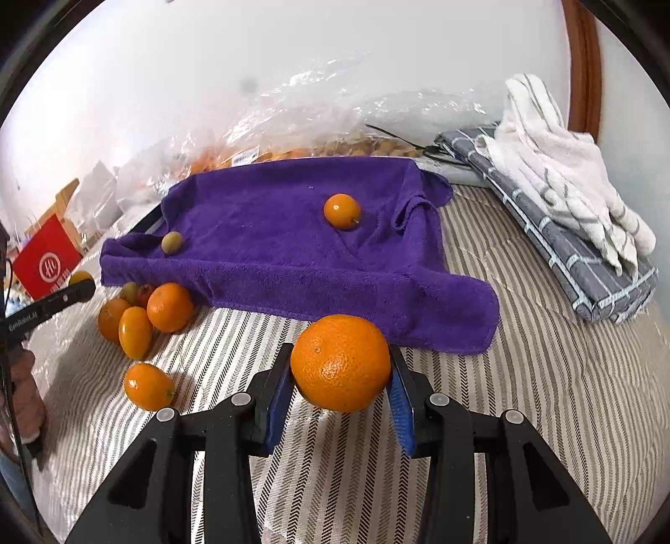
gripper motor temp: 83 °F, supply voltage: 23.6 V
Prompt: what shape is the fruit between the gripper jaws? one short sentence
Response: It's round, roughly a sphere.

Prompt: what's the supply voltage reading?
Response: 23.6 V

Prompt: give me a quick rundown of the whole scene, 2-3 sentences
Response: A black two-jaw gripper is positioned around an orange above a striped cloth. A purple towel lies behind it with a couple of small fruits on top, and more small fruits sit in a cluster to the left. Clear plastic bags are at the back, with a grey checked cloth and a white cloth stacked on the right.

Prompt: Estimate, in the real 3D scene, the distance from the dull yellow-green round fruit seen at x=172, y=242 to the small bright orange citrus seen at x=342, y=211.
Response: 18.1 centimeters

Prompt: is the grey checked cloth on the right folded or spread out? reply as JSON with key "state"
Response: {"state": "folded"}

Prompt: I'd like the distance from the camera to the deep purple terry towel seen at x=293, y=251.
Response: 21.2 centimeters

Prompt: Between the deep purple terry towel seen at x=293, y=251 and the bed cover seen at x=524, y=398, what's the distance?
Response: 19.9 centimeters

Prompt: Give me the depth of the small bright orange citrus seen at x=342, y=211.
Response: 21.2 centimeters

